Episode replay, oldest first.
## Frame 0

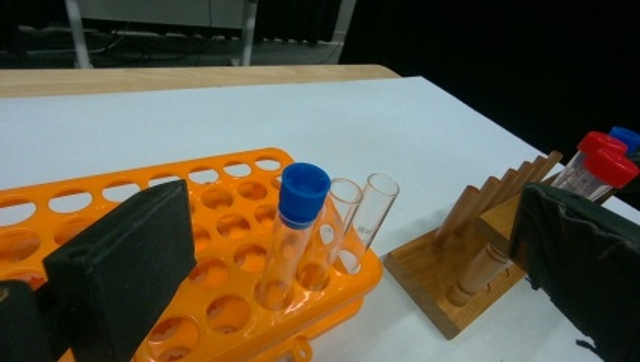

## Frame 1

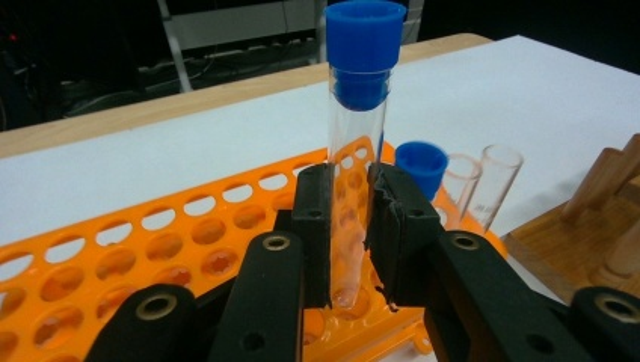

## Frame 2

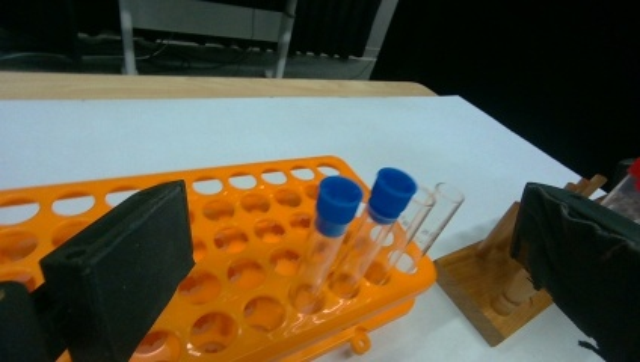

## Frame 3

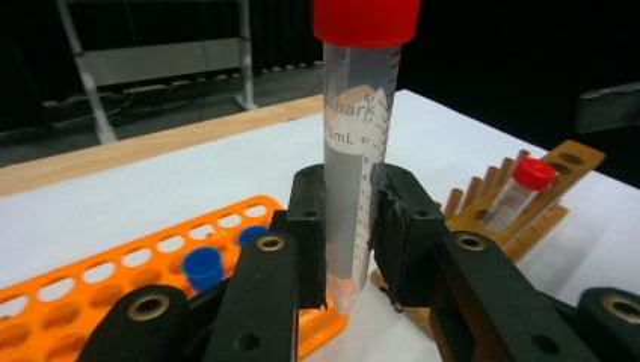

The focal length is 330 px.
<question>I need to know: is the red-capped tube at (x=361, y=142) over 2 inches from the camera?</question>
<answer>yes</answer>
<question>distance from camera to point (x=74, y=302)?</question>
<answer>Depth: 7.5 inches.</answer>
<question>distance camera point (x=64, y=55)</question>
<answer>66.7 inches from the camera.</answer>
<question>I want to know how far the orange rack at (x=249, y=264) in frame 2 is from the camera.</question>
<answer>Depth: 6.6 inches.</answer>
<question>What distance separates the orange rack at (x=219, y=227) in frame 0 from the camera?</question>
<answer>Depth: 7.0 inches.</answer>
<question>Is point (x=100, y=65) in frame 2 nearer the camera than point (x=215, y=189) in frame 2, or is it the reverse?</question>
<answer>Pretty sure it's point (x=215, y=189) in frame 2.</answer>
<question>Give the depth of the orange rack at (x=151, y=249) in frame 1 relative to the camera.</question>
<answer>6.6 inches from the camera.</answer>
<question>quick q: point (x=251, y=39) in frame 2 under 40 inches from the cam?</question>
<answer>no</answer>
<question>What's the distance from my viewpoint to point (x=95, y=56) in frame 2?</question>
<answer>About 64.7 inches from the camera.</answer>
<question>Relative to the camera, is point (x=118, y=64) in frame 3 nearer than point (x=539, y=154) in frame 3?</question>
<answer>no</answer>
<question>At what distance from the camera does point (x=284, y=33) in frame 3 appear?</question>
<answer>Point (x=284, y=33) in frame 3 sits about 92.9 inches away.</answer>
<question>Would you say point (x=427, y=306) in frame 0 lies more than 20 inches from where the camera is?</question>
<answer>no</answer>
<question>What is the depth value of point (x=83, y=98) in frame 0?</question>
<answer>It's 12.1 inches away.</answer>
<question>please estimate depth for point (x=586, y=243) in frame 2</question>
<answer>It's 2.5 inches away.</answer>
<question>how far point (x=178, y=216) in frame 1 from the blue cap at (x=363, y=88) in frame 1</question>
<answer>Somewhere around 5.9 inches.</answer>
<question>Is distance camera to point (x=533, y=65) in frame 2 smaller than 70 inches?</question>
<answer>yes</answer>
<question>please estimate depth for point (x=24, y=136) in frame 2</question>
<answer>It's roughly 10.1 inches from the lens.</answer>
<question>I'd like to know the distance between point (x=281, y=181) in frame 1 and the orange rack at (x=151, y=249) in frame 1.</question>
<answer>roughly 3.3 inches</answer>
